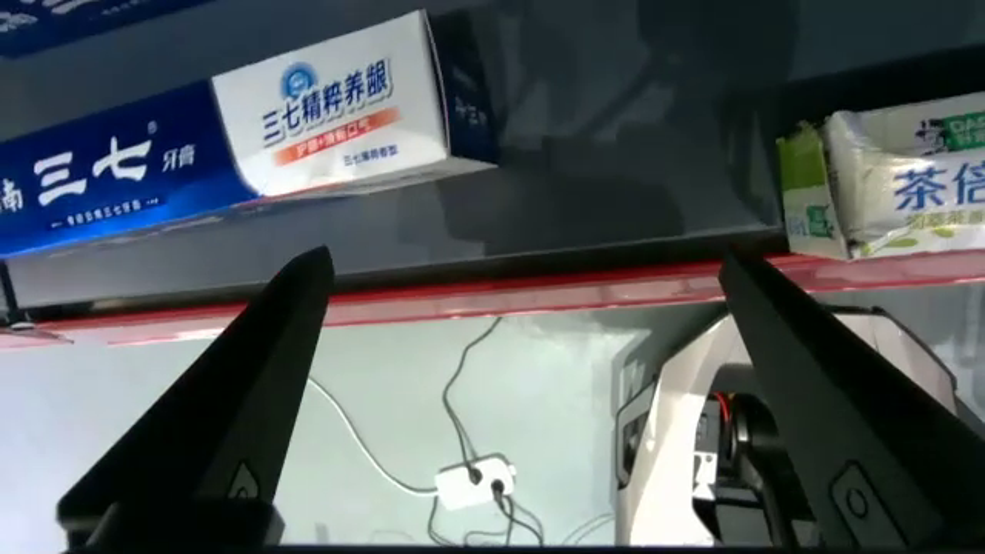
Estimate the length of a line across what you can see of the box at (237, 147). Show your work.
Real size: about 4.0 cm
Endpoints: (222, 74), (250, 204)
Size in pixels = sqrt((250 - 222)^2 + (204 - 74)^2) = 133 px
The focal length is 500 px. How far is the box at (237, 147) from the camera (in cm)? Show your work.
Depth = focal length * real size / size in pixels = 500 * 4.0 / 133 = 15.0 cm
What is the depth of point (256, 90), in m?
0.149
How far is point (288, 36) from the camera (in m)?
0.206
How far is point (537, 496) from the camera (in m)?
1.164
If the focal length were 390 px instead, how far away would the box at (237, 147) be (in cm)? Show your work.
Depth = focal length * real size / size in pixels = 390 * 4.0 / 133 = 11.7 cm
